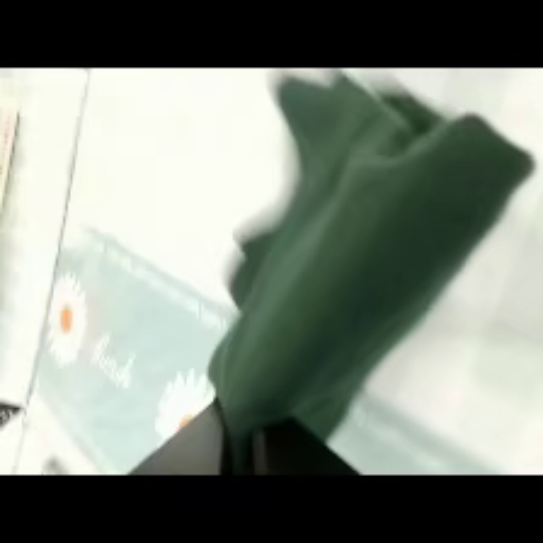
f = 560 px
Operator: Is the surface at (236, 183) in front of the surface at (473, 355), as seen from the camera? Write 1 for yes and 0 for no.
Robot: 0
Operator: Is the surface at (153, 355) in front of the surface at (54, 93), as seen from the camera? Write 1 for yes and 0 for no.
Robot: 1
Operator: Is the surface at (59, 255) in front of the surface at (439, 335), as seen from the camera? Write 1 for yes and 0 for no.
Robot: 0
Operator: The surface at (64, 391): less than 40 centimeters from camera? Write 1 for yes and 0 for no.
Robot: 0
